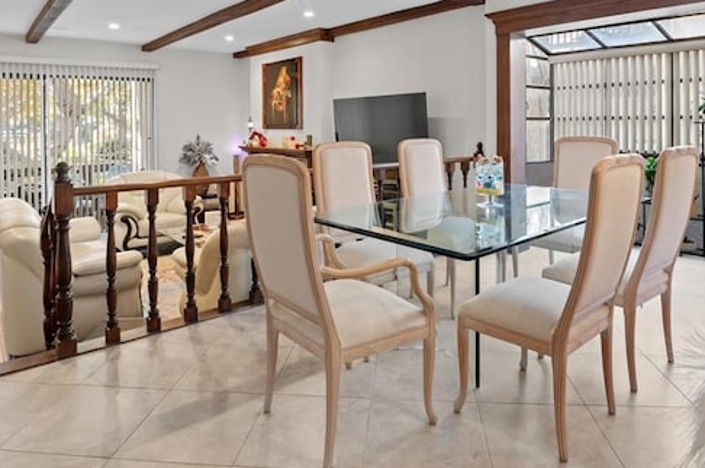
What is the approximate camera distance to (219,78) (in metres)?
8.92

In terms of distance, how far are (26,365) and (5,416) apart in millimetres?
463

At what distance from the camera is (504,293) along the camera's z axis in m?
2.22

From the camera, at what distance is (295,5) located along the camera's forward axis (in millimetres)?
5677

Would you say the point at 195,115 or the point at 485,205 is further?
the point at 195,115

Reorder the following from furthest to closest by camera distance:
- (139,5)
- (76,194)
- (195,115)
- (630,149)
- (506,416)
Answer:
(195,115)
(630,149)
(139,5)
(76,194)
(506,416)

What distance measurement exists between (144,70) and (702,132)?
733 centimetres

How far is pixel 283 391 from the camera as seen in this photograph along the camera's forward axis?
2457mm

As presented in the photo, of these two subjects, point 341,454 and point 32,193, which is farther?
point 32,193

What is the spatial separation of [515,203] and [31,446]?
8.60 feet

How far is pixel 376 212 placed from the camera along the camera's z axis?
3046 millimetres

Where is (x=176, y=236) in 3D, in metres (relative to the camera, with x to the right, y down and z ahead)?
(-1.76, 0.03, 5.62)

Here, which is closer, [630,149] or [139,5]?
[139,5]

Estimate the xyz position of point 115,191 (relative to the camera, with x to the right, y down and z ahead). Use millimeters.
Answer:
(-1185, -212, 2816)

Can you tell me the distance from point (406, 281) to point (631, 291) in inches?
76.5

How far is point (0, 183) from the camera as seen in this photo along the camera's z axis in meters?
7.25

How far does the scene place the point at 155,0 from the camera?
18.2 feet

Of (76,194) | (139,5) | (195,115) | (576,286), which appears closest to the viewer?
(576,286)

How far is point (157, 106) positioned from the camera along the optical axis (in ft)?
27.5

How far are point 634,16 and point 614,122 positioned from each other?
2045mm

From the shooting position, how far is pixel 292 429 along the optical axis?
7.05 ft

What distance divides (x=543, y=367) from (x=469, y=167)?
9.80 feet

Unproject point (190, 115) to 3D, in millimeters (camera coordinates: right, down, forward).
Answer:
(-2513, -1856, 8703)
